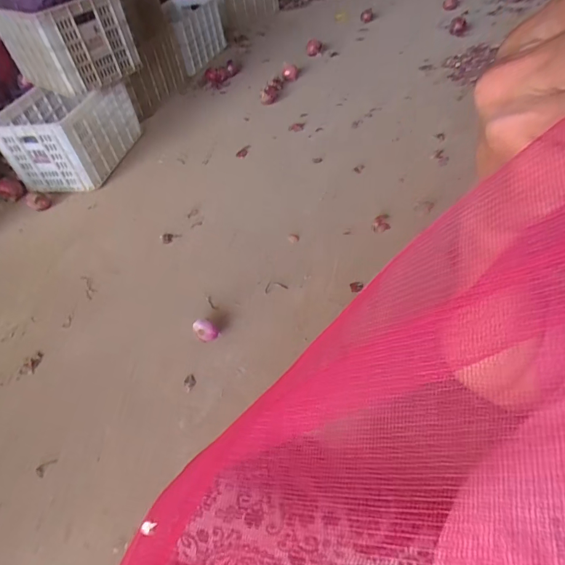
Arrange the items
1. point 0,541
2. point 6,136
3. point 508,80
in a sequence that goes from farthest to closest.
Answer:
1. point 6,136
2. point 0,541
3. point 508,80

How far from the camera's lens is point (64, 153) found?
144.5 cm

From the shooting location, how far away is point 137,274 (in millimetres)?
1216

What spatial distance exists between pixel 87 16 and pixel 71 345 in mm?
1147

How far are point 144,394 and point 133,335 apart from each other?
18.0 centimetres

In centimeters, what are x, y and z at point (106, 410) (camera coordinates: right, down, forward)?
(-41.8, 30.3, 94.0)

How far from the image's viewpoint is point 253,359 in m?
1.00

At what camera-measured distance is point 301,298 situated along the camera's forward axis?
1.10 metres

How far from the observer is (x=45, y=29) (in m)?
1.33

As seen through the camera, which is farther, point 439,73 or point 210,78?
point 210,78

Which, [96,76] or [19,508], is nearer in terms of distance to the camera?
[19,508]

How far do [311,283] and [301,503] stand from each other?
78.0cm

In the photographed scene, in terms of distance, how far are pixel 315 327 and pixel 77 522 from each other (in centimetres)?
66.5

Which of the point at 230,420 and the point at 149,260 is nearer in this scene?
the point at 230,420

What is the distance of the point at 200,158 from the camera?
167.1 cm

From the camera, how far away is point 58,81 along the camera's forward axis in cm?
152.4

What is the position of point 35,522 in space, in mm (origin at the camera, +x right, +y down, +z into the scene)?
(-503, 488, 806)

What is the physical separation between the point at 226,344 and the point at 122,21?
1294 millimetres

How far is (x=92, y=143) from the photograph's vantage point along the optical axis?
4.965 feet

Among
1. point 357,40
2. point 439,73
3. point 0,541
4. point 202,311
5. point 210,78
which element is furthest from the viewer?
point 357,40

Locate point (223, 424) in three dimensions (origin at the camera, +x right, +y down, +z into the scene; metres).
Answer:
(-0.136, 0.325, 0.907)

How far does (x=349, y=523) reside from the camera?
37.3 cm

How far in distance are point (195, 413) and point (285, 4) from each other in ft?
8.21
